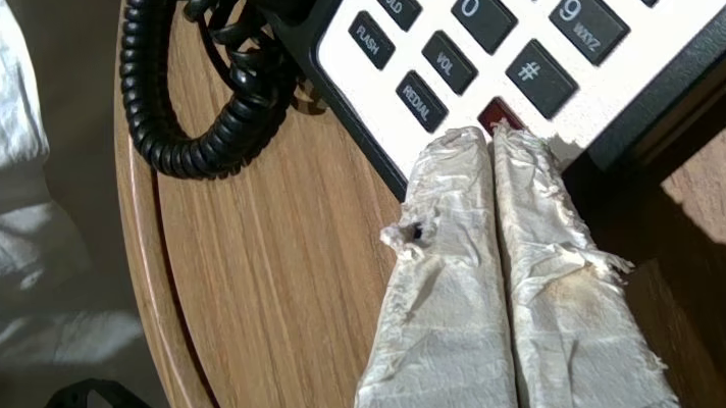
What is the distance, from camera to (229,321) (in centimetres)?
25.9

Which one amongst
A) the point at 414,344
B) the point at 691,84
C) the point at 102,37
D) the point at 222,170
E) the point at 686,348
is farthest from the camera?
the point at 102,37

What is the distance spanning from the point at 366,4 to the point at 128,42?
0.453ft

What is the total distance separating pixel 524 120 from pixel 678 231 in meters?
0.051

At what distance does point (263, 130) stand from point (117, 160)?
0.087m

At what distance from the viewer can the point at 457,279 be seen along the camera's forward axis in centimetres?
8.8

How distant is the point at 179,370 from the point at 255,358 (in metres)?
0.041

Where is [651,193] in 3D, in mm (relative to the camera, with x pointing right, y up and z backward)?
(72, 3, -157)

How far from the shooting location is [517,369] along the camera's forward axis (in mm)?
80

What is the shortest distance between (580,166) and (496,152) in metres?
0.029

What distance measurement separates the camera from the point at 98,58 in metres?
0.488

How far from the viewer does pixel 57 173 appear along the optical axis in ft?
1.657

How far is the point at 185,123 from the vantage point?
269 mm

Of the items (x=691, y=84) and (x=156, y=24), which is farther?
(x=156, y=24)

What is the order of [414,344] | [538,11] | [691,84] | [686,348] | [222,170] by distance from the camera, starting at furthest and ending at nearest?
[222,170]
[686,348]
[538,11]
[691,84]
[414,344]

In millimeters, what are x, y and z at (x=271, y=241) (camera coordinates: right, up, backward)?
(-33, -13, -242)

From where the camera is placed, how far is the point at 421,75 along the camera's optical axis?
0.158m

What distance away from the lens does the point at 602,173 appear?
12.8cm

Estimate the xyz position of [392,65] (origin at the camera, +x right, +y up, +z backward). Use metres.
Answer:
(0.007, 0.035, -0.164)

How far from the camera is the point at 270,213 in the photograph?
241mm

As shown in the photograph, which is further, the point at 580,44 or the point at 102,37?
the point at 102,37

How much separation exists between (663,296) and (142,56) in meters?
0.212

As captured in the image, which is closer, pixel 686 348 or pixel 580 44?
pixel 580 44
